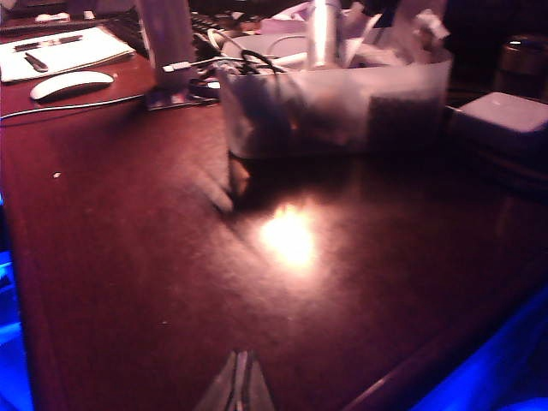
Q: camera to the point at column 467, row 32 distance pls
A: approximately 0.73 metres
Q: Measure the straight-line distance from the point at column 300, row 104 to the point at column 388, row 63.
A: approximately 0.13 metres
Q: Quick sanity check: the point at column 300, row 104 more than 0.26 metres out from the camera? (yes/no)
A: yes
